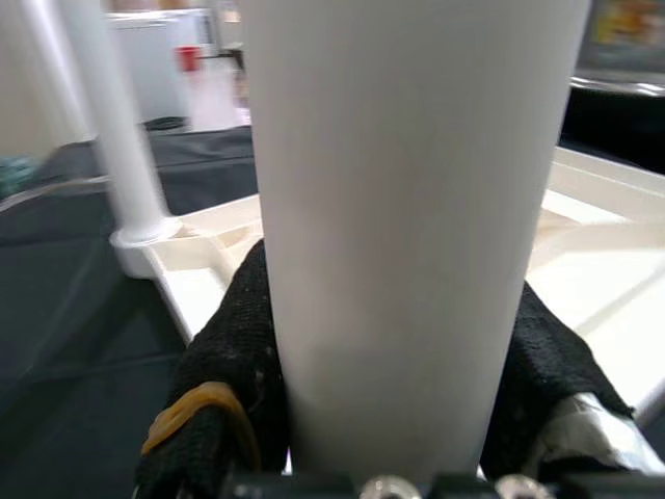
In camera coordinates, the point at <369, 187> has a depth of 2.1 in.
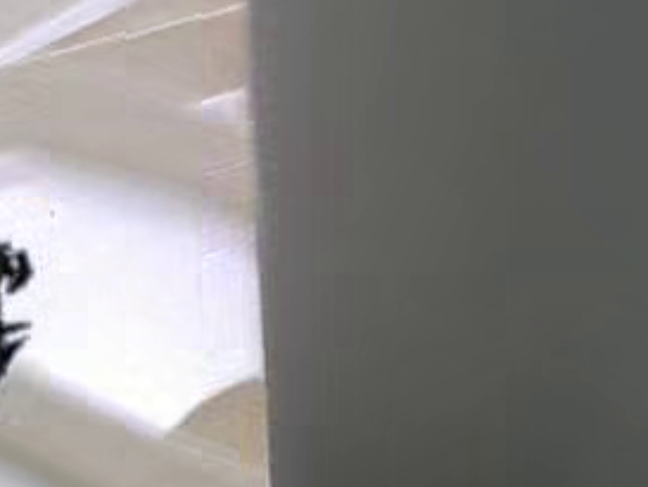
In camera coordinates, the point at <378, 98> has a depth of 2.4 in.
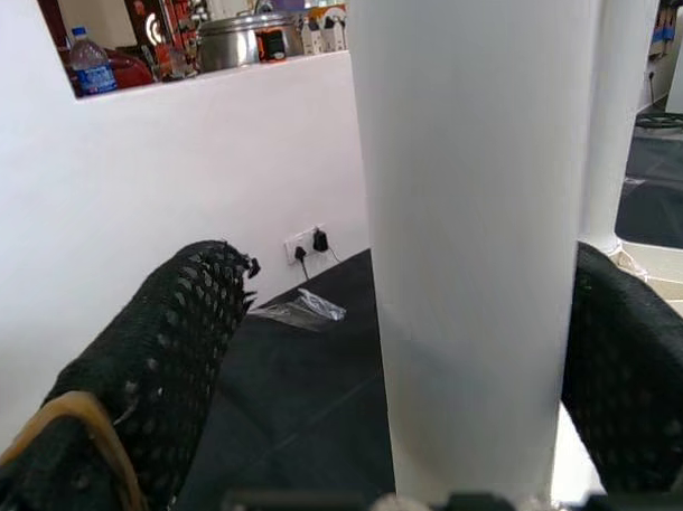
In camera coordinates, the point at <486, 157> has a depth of 2.4 in.
